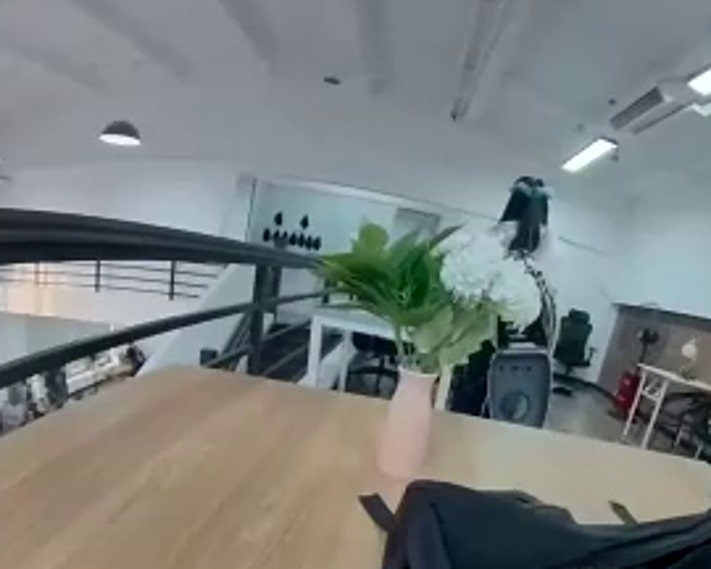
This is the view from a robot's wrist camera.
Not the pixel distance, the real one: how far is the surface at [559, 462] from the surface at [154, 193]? approx. 636cm
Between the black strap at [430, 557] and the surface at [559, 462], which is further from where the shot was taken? the surface at [559, 462]
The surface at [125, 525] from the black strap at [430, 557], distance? approx. 31cm
